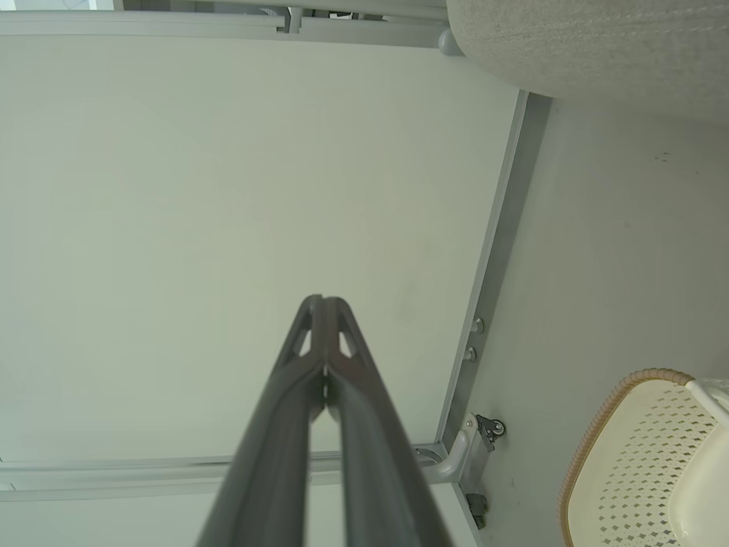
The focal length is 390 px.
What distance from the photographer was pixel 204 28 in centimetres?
38.4

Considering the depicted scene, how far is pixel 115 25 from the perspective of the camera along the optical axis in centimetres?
36.2

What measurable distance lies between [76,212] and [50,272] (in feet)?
0.343

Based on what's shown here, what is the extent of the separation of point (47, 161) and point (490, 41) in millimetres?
483

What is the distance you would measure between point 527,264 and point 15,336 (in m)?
0.772

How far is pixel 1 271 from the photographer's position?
0.452 m

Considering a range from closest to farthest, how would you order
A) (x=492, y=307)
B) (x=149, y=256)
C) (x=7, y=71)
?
(x=7, y=71) < (x=149, y=256) < (x=492, y=307)

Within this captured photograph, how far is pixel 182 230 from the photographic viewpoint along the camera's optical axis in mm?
488

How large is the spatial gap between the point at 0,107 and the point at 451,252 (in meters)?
0.610

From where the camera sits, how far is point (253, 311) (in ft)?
1.884

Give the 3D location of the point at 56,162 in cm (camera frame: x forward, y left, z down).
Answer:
(41.0, 36.9, -13.4)

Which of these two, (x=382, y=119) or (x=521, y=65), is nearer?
(x=521, y=65)

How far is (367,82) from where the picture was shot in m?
0.453

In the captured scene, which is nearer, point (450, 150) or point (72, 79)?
point (72, 79)

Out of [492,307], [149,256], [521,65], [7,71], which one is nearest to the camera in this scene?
[521,65]

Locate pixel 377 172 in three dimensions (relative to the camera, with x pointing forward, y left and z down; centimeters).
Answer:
(51.3, -1.7, -13.3)

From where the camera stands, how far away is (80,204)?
43.9 centimetres

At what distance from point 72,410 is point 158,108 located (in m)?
0.533

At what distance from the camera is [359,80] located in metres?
0.450

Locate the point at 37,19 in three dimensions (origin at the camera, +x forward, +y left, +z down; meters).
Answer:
(0.343, 0.338, -0.267)

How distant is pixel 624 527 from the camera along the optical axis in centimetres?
42.6

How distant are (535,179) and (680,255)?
8.59 inches

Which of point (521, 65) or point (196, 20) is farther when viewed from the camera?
point (196, 20)
